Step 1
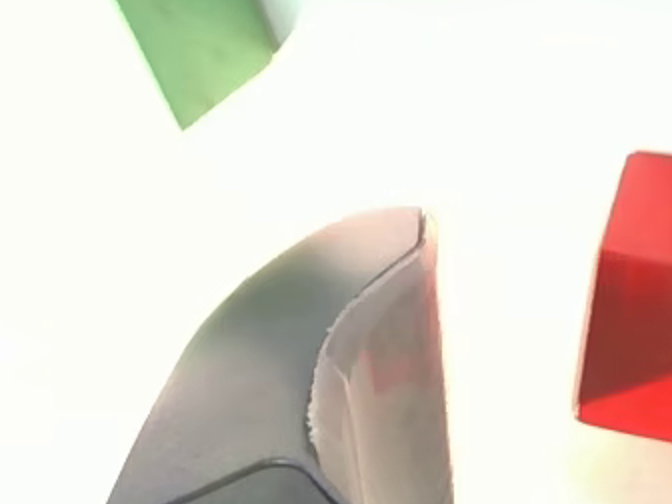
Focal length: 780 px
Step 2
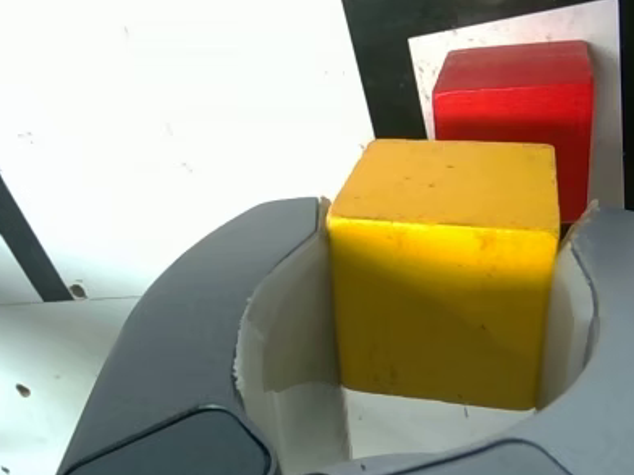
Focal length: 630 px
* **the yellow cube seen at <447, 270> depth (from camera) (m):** 0.11
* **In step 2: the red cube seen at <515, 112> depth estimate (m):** 0.16
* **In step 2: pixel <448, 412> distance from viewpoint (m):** 0.28
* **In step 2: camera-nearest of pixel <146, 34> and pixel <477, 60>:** pixel <477, 60>
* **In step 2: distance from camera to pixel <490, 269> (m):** 0.10
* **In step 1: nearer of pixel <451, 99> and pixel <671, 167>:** pixel <671, 167>
